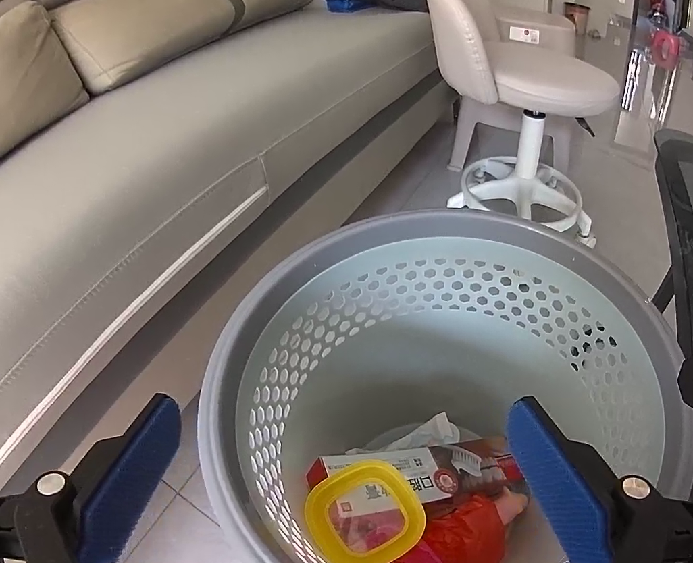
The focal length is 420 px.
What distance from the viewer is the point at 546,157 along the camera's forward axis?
104.7 centimetres

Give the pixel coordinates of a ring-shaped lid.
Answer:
(365,514)

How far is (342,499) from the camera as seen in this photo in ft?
0.845

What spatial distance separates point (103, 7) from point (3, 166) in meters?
0.454

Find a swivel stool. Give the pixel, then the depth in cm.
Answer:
(534, 82), 58.0 cm

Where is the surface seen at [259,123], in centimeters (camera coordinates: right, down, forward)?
(-10.1, -18.2, 44.8)

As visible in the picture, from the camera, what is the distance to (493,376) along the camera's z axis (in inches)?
13.71

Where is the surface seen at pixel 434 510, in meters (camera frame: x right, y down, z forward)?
(0.071, 0.184, 0.291)

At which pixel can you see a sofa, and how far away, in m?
(107, 210), 0.321 m

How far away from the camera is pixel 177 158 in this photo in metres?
0.373

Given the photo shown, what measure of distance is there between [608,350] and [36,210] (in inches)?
20.38

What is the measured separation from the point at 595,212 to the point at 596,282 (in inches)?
36.54

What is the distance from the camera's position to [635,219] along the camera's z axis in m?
0.952

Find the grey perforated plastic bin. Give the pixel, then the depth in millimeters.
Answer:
(662, 365), 177 millimeters

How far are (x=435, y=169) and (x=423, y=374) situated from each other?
89.6 centimetres

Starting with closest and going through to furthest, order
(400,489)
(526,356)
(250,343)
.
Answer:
1. (250,343)
2. (400,489)
3. (526,356)

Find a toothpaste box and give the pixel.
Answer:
(413,473)

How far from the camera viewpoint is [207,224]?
0.414m

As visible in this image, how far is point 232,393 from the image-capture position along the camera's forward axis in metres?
0.201

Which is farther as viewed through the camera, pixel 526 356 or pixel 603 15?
pixel 603 15

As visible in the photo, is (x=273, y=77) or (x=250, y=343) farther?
(x=273, y=77)

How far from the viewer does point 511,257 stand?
27.2cm
